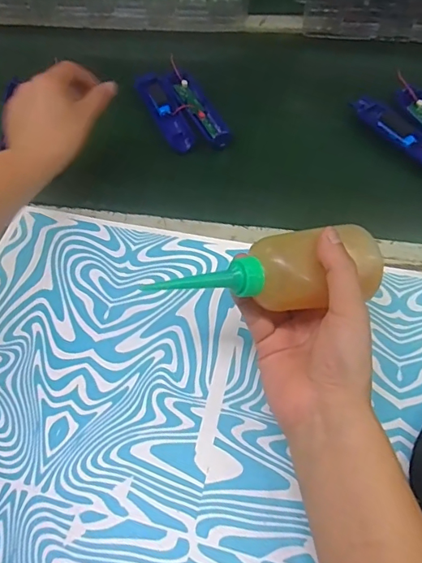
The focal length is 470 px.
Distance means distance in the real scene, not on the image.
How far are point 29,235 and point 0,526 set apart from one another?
27.9 centimetres

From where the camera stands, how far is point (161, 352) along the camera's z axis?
42.7cm

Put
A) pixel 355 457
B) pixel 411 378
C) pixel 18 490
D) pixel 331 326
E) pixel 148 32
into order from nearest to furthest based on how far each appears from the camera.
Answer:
1. pixel 355 457
2. pixel 331 326
3. pixel 18 490
4. pixel 411 378
5. pixel 148 32

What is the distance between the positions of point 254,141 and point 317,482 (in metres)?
0.657

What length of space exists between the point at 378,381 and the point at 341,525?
148 mm

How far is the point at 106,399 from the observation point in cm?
40.5

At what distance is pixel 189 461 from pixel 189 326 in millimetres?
118

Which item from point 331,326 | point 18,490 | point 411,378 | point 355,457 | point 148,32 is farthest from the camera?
point 148,32

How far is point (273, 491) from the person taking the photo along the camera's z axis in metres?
0.361

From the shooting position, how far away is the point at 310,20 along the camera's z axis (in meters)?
0.693

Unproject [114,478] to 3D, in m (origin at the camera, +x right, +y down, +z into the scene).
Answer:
(-0.076, 0.152, 0.370)

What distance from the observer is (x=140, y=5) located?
710 mm

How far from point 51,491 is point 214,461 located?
0.128m

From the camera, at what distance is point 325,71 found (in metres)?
0.784

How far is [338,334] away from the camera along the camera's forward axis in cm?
32.4

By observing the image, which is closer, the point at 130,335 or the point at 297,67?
the point at 130,335

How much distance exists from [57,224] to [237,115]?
1.407ft

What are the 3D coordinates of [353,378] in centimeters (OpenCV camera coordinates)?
(9.1, 6.2, 31.2)

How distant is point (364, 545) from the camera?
11.01 inches

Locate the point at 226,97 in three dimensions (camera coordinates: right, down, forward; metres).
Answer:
(0.026, -0.309, 0.776)

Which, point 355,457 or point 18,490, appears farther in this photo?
point 18,490

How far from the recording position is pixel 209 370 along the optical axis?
1.370ft
